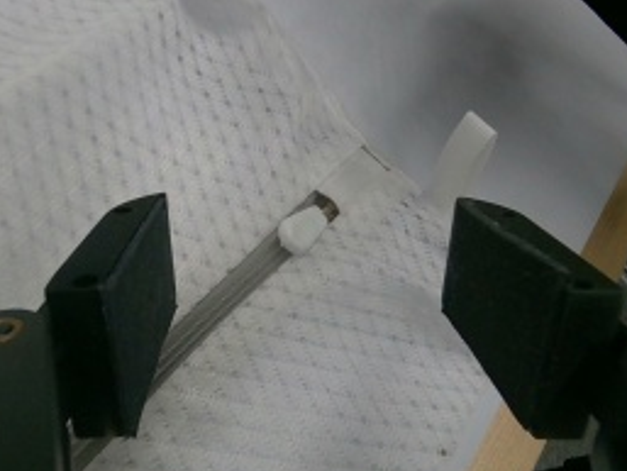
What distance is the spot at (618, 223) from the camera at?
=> 25.6 centimeters.
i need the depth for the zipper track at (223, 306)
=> 15.1 centimeters.
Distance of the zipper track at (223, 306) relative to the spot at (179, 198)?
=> 3.6 centimeters.
